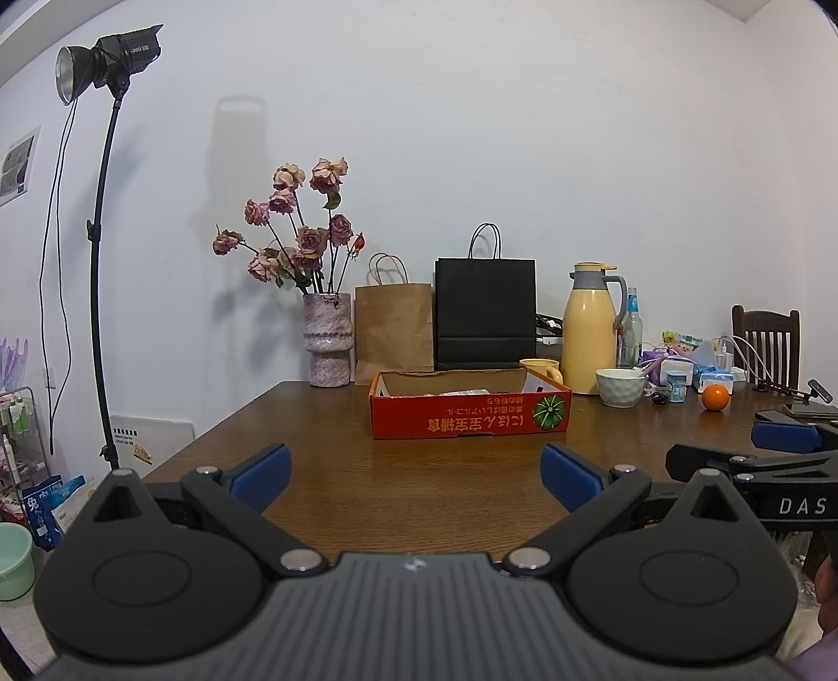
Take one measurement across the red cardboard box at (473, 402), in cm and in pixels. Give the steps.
Actual size ≈ 32.3 cm
Opposite edges: (370, 406), (570, 400)
Size in the image = √((570 − 370)² + (406 − 400)²) = 200 px
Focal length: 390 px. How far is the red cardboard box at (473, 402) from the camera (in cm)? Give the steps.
Distance from the camera = focal length × actual size / size in the image = 390 × 32.3 / 200 = 63.0 cm
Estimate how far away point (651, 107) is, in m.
0.992
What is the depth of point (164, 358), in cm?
108.1
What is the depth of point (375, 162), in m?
1.020
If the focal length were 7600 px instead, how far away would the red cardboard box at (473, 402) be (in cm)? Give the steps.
Distance from the camera = focal length × actual size / size in the image = 7600 × 32.3 / 200 = 1227.4 cm
